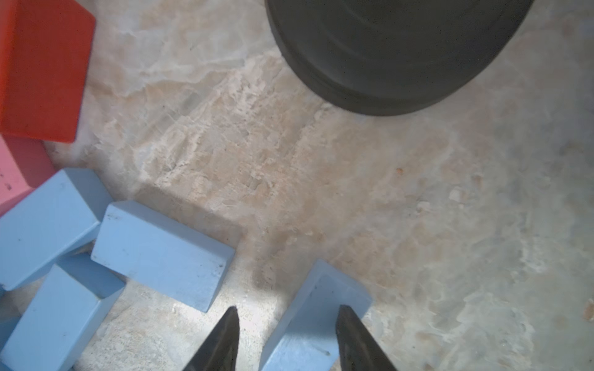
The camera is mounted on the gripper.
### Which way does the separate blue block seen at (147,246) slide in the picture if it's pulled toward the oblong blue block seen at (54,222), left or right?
Left

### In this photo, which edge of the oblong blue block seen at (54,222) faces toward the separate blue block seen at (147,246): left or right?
Right

